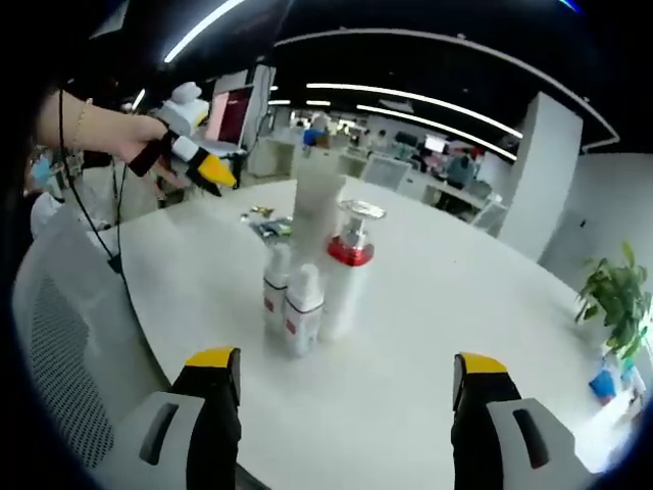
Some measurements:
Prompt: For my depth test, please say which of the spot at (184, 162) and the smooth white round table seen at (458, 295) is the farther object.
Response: Farther: the smooth white round table seen at (458, 295)

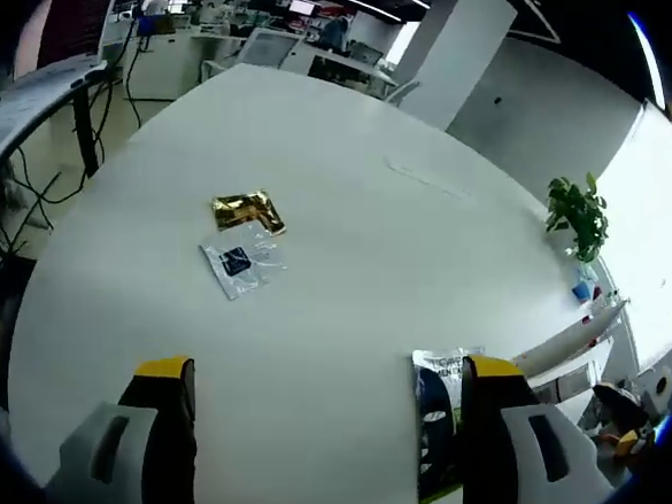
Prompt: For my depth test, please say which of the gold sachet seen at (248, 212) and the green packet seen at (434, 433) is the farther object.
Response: Farther: the gold sachet

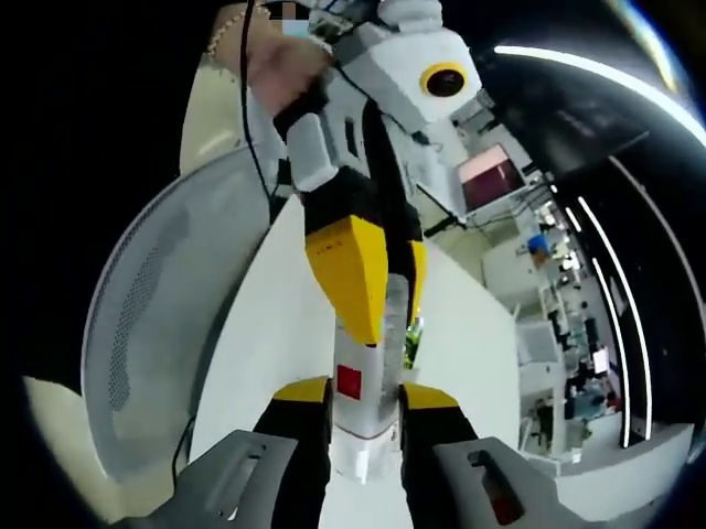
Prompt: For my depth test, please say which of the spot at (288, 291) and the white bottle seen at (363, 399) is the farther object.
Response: Farther: the spot at (288, 291)

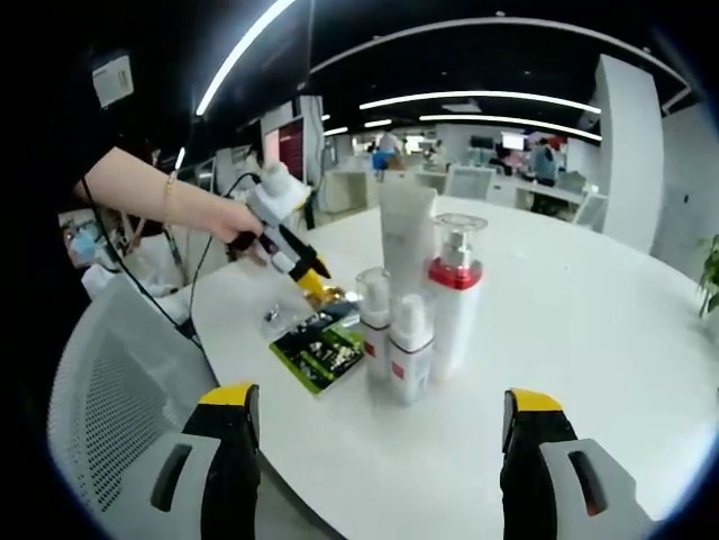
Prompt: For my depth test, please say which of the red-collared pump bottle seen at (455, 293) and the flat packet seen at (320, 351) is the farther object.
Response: Farther: the flat packet

